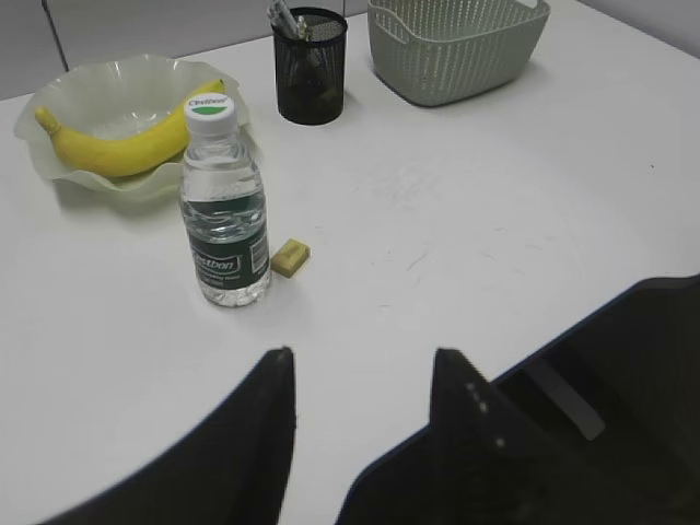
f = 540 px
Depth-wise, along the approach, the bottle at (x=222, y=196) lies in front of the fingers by 24.1 cm.
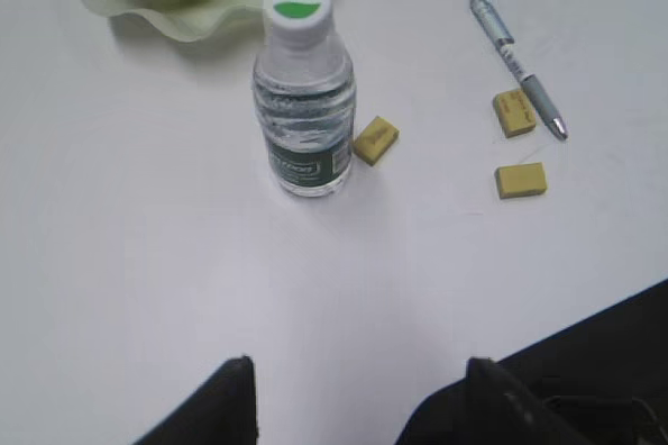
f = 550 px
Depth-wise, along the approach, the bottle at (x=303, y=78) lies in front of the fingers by 18.3 cm.
